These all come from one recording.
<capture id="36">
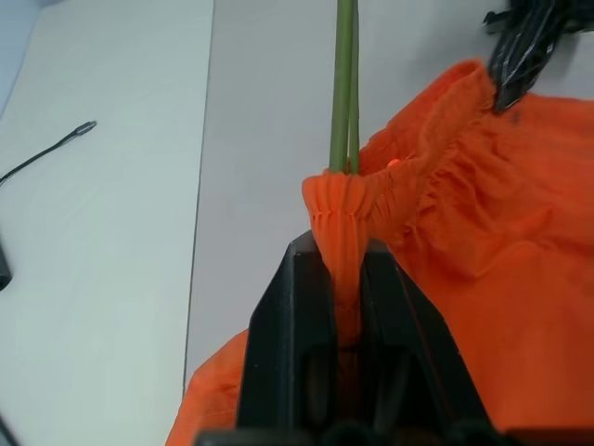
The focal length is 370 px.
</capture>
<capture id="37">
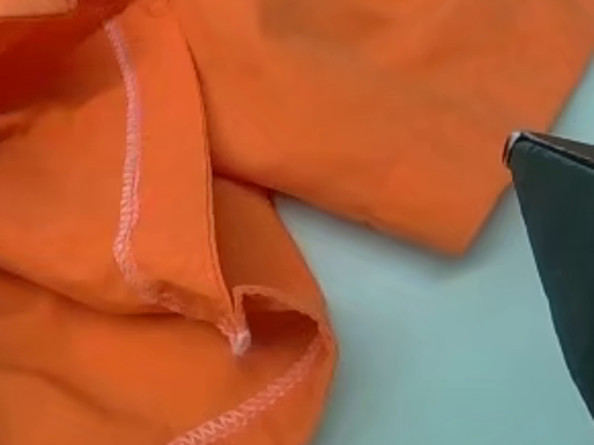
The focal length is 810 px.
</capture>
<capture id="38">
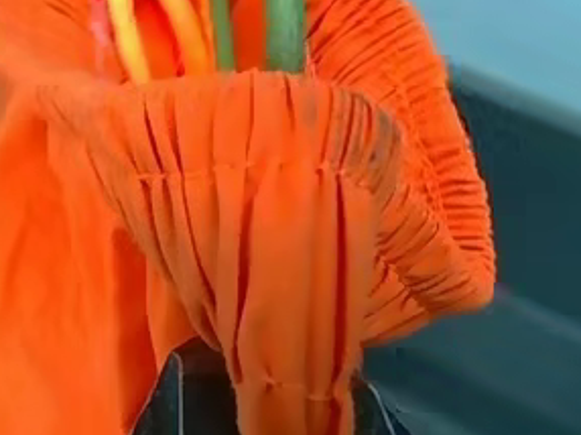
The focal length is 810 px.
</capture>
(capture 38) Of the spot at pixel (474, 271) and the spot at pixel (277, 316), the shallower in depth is the spot at pixel (277, 316).
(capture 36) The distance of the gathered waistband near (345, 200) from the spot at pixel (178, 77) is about 42.3 centimeters.
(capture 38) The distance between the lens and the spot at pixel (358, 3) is 12.6 centimeters.
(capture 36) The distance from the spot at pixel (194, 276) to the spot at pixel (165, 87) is 25.0 centimeters.
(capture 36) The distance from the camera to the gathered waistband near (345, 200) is 7.5 centimeters.
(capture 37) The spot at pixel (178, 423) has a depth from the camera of 19.7 centimeters.
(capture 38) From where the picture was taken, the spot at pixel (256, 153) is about 7.2 centimeters away.
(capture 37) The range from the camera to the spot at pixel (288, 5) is 25.6 centimeters.
